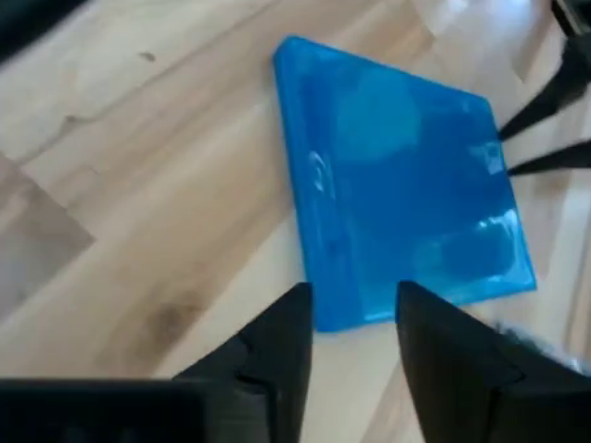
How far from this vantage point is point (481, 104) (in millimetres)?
273

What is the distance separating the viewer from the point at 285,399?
6.7cm

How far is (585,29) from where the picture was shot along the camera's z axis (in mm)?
265

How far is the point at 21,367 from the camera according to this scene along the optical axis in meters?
0.121

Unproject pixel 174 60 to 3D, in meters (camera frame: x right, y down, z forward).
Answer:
(-0.049, -0.066, 0.175)

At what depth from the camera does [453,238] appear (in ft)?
0.723

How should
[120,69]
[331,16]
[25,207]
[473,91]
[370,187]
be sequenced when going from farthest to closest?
1. [473,91]
2. [331,16]
3. [370,187]
4. [120,69]
5. [25,207]

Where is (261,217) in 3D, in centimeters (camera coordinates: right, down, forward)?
(-1.4, -0.2, 17.7)

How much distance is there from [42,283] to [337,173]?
0.118 m

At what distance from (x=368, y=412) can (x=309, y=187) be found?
0.101 metres

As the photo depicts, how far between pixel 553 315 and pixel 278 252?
22.7 cm

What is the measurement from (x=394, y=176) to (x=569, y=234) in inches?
8.71

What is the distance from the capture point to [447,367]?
71 mm

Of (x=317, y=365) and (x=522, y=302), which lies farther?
(x=522, y=302)

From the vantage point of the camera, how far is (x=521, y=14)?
40.0 centimetres

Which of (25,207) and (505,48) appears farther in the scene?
(505,48)

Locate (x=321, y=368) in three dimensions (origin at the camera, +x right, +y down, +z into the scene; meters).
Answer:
(0.011, 0.061, 0.173)

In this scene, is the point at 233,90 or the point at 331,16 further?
the point at 331,16

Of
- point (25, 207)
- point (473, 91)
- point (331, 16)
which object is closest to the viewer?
point (25, 207)

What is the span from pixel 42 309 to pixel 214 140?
3.41 inches

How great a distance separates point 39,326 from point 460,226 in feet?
0.643

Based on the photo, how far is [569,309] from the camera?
0.987 ft

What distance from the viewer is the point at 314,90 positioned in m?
0.195
